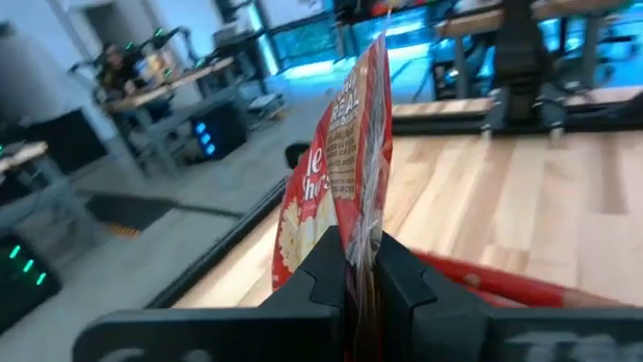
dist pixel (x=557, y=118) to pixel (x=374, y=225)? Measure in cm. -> The distance is about 64.1 cm.
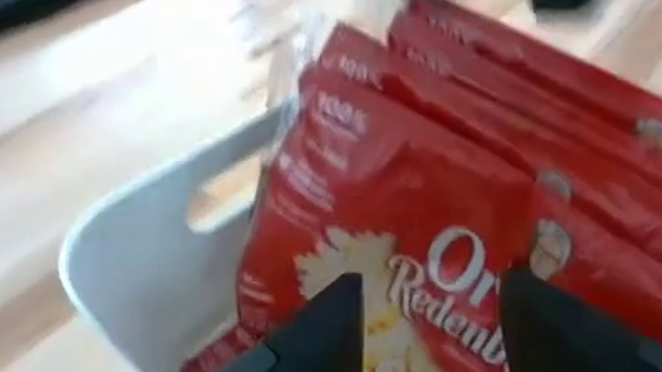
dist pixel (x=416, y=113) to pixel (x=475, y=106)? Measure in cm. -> The distance is about 1.6 cm.
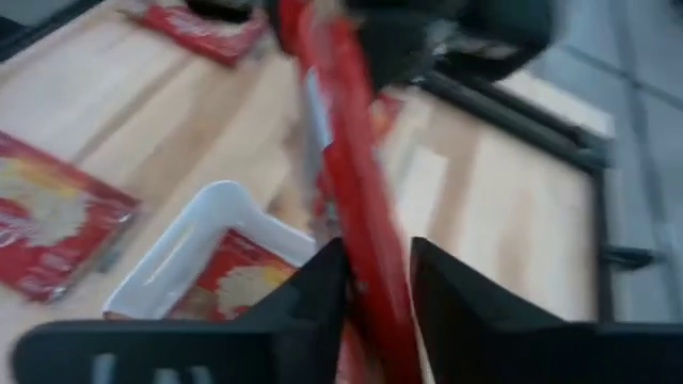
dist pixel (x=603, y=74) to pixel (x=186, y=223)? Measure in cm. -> The distance is about 318.1 cm.
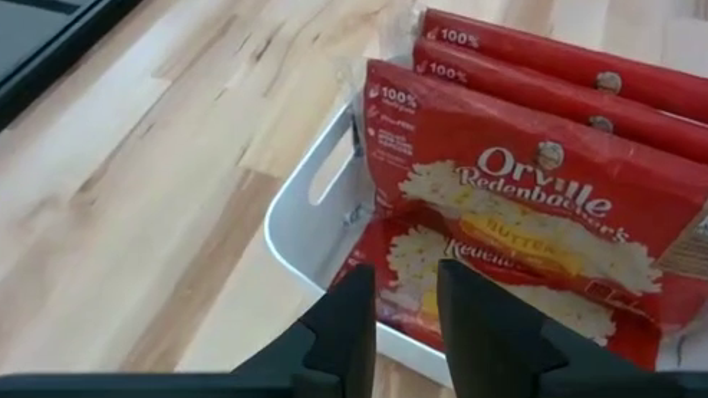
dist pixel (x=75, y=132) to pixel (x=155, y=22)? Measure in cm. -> The distance is about 15.8 cm.
